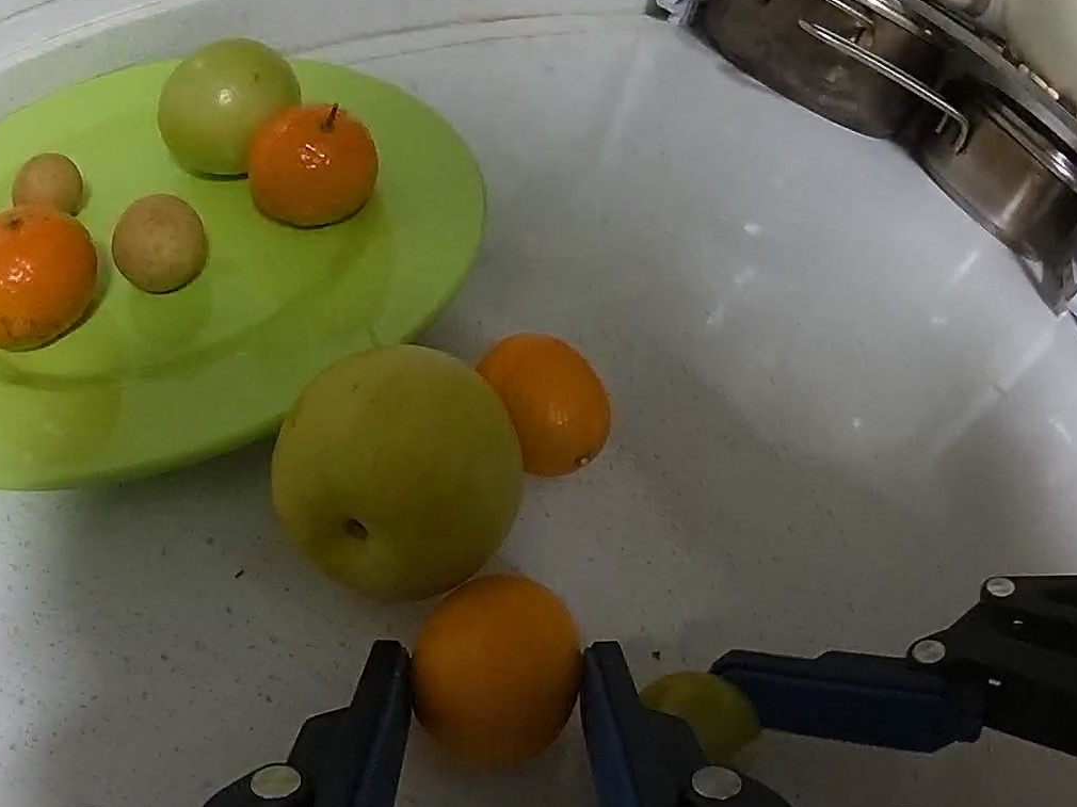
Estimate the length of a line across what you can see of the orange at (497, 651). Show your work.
Real span ≈ 3.5 cm
Opposite edges: (497, 574), (497, 768)
Span in the image = 768 - 574 = 194 px
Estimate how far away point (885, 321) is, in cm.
24.4
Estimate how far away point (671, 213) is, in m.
0.24
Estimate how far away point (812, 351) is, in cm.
21.7
